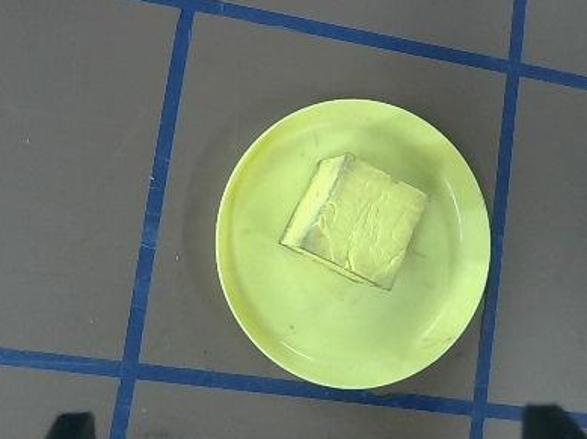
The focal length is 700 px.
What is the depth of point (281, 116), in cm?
46.1
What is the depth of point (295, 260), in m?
0.451
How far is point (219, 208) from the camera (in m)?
0.448
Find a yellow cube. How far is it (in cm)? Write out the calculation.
Position in the image: (356, 222)
Edge pixels: (305, 194), (410, 240)
Size in pixels = sqrt((410 - 305)^2 + (240 - 194)^2) = 115 px
Real size ≈ 7.1 cm
Depth = focal length * real size / size in pixels = 700 * 7.1 / 115 = 43.2 cm
